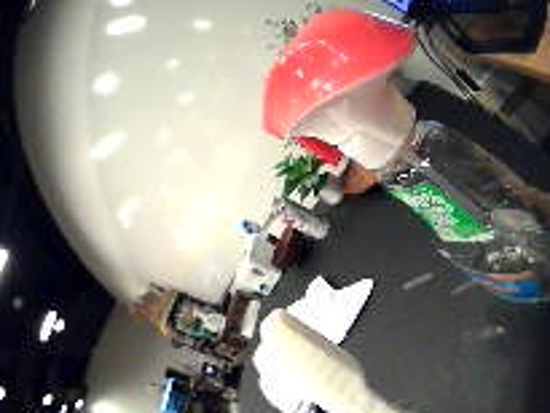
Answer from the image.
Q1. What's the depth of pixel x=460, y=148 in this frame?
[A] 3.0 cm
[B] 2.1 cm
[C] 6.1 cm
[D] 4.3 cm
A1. C

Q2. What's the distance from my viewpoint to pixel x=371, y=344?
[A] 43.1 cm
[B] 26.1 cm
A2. B

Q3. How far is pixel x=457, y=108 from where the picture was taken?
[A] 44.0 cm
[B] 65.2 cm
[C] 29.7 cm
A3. C

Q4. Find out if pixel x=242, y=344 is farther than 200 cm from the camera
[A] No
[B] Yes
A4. A

